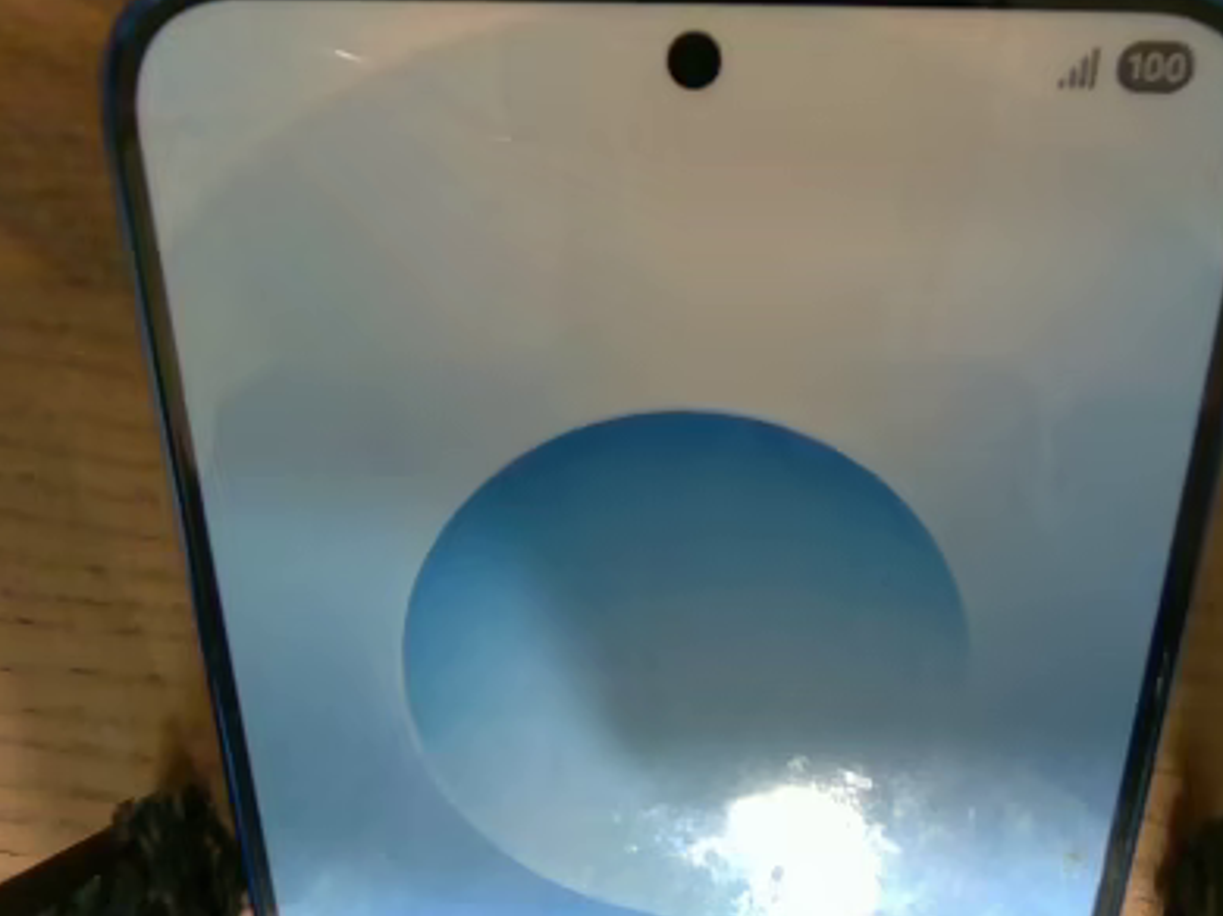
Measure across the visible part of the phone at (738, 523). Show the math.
True span ≈ 7.5 cm
Edge pixels: (182, 518), (1201, 528)
Apparent span = √((1201 - 182)² + (528 - 518)²) = 1019 px
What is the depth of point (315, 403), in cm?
7.1
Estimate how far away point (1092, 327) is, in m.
0.069
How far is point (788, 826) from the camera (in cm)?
8.5
